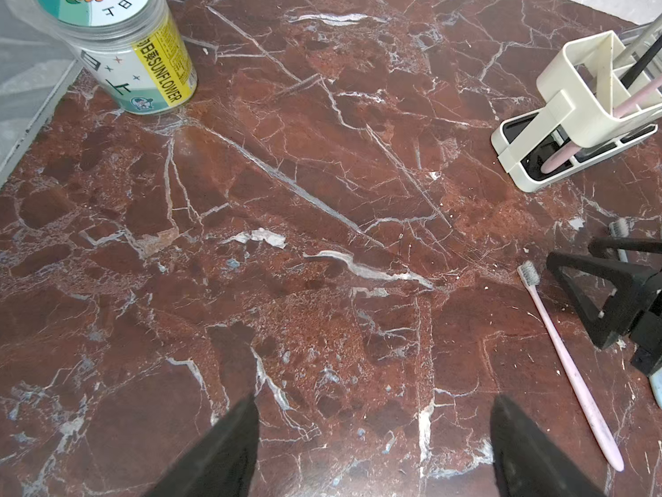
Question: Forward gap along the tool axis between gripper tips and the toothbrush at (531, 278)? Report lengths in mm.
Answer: ~198 mm.

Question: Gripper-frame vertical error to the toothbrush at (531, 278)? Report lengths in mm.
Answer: 83 mm down.

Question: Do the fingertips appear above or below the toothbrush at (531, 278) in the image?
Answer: Below.

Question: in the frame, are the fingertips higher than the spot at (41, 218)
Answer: No.

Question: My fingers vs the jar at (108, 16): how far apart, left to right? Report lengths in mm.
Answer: 194 mm to the left.

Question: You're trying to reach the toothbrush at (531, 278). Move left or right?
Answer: Right.

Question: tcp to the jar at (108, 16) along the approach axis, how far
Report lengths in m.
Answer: ~0.204 m.

